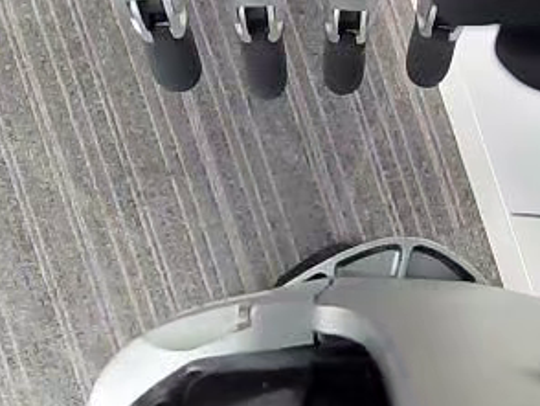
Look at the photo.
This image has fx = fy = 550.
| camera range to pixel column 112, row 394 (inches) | 6.4 |
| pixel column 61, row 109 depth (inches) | 24.5 |
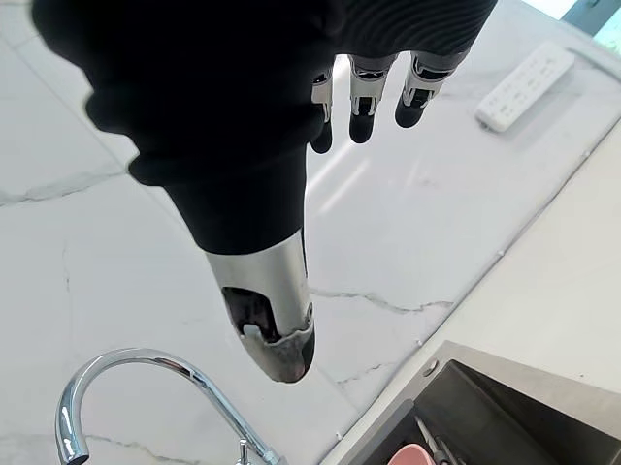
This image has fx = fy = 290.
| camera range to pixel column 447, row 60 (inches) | 4.3 |
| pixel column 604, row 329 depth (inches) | 10.1 |
